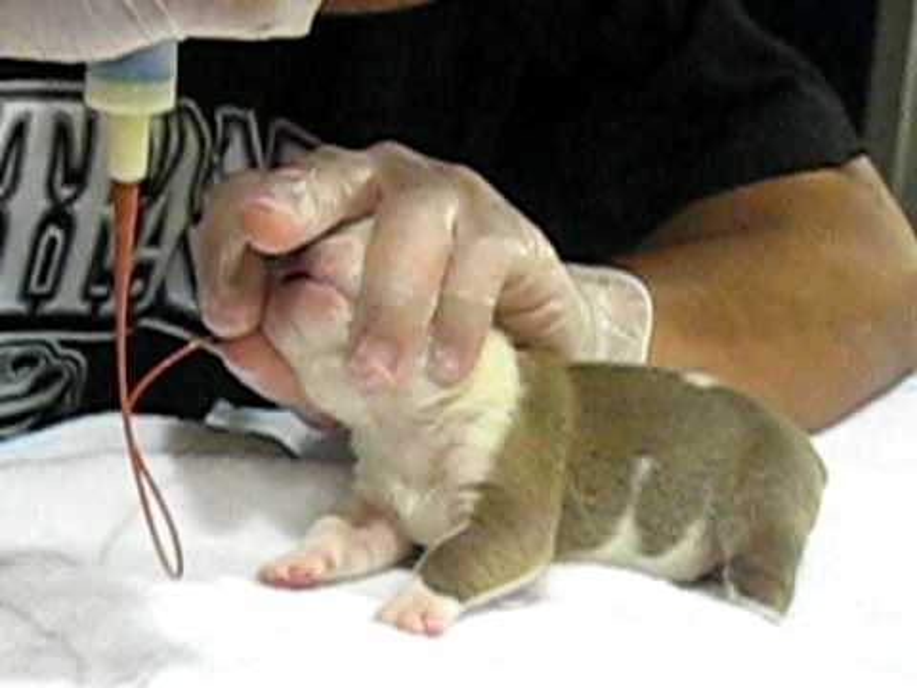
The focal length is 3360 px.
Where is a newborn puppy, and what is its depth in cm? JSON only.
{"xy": [539, 471], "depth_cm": 90.6}
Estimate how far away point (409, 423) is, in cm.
91.8
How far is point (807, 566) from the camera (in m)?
0.969
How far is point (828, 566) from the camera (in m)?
0.970
